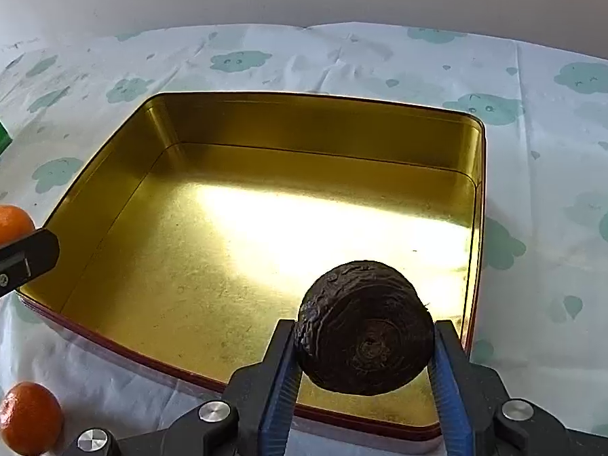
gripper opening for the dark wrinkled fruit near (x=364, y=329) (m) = 0.037
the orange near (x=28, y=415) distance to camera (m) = 0.142
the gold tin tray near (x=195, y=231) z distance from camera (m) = 0.249
